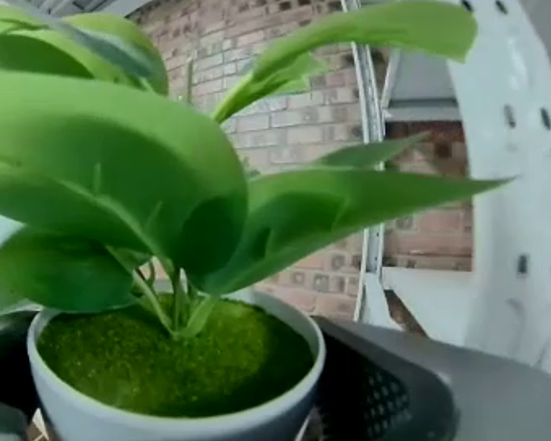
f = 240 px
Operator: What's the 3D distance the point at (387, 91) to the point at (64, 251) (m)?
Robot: They're about 0.697 meters apart.
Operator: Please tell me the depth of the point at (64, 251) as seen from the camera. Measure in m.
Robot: The depth is 0.055 meters.
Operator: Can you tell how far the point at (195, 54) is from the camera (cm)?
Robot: 86.7 centimeters or so.
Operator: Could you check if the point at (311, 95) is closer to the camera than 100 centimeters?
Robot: Yep
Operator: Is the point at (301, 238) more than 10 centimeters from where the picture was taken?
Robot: Nope
